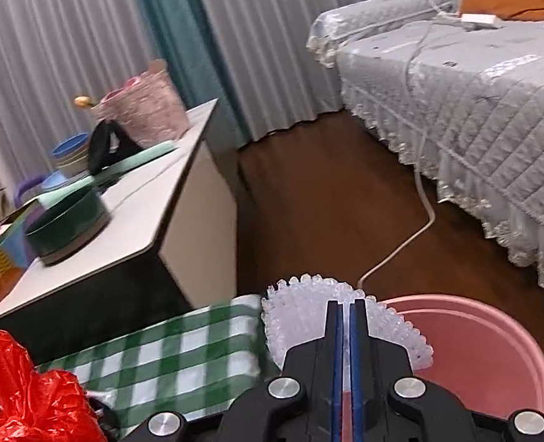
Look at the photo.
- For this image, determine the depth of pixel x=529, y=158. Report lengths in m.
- I'd estimate 0.47 m.
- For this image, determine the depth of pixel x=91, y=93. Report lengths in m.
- I'd estimate 2.03 m.
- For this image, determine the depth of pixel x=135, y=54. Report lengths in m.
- I'd estimate 1.97 m.
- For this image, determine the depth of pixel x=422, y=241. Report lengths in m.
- I'd estimate 0.90 m.
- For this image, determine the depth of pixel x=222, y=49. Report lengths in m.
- I'd estimate 2.01 m.
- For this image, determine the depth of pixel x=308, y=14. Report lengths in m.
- I'd estimate 1.96 m.
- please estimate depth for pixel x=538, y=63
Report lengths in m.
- Pixel x=538, y=63 sits about 0.45 m away.
